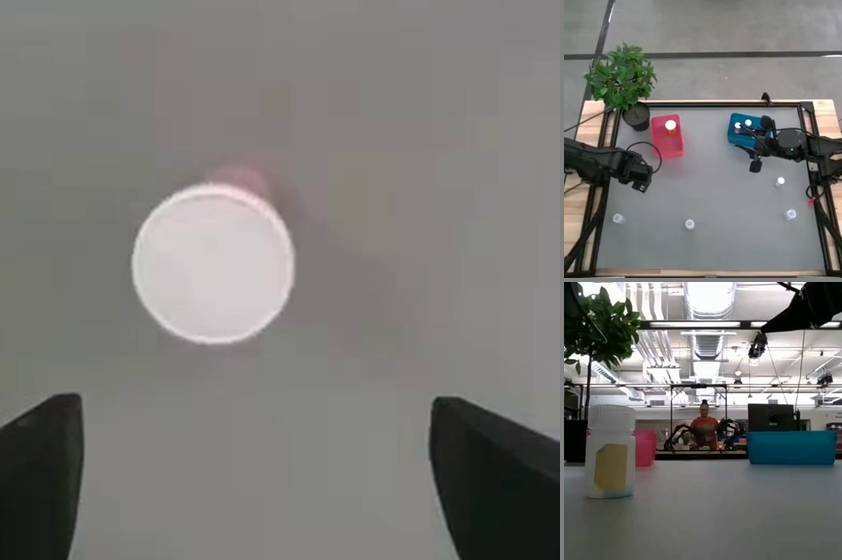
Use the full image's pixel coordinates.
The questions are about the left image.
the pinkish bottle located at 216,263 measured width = 0.03 meters
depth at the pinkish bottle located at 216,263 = 0.13 meters
